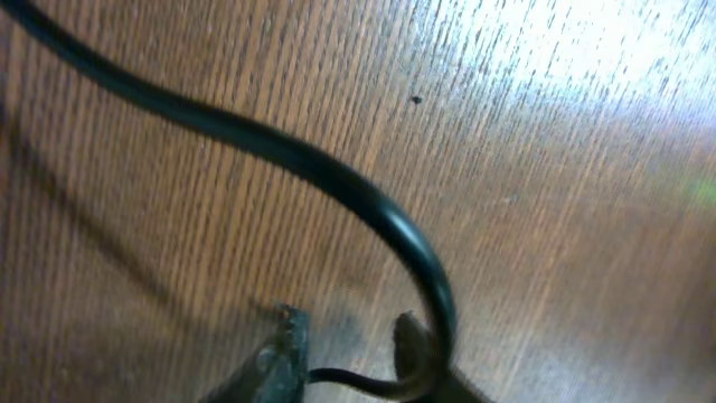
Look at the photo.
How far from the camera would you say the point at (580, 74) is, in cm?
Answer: Roughly 10.6 cm.
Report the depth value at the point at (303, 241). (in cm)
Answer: The depth is 9.8 cm.
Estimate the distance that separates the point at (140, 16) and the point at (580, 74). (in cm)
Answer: That's roughly 11.5 cm.
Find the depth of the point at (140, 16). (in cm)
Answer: That's 7.6 cm.
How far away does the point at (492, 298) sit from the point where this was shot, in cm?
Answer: It's 11.9 cm away.
